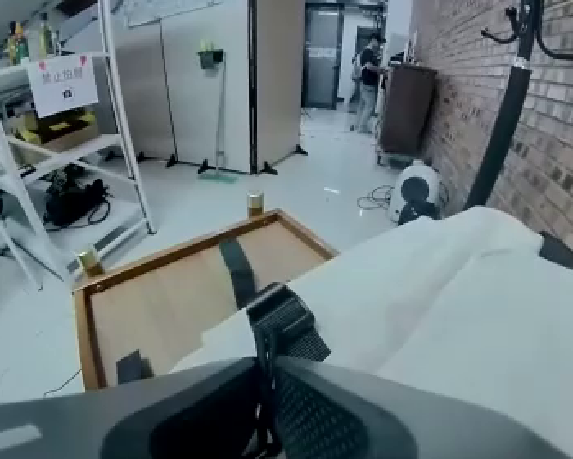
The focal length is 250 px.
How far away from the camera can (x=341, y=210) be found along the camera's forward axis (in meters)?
1.76

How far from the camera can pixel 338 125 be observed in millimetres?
3743

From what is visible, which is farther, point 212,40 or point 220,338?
point 212,40

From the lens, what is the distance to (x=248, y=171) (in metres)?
2.12

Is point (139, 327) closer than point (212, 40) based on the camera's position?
Yes

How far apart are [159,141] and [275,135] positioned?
1208mm

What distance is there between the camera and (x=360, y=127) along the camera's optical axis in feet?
12.00

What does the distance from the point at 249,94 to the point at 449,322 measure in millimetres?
2020

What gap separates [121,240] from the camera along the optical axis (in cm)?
119.0

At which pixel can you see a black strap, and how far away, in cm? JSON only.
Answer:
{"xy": [282, 315], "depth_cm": 12.9}

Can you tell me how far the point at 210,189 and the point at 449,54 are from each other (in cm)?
232.5

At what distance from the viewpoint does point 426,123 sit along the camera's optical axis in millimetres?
2255

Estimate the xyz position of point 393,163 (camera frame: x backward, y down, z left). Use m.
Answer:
(-2.651, -0.748, -1.209)

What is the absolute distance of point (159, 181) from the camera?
2.02 metres

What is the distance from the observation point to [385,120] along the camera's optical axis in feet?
7.63

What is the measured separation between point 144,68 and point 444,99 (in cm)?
268.3

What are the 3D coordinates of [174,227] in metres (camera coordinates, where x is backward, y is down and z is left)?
(-1.481, -0.019, 0.711)

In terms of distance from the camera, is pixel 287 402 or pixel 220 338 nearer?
pixel 287 402
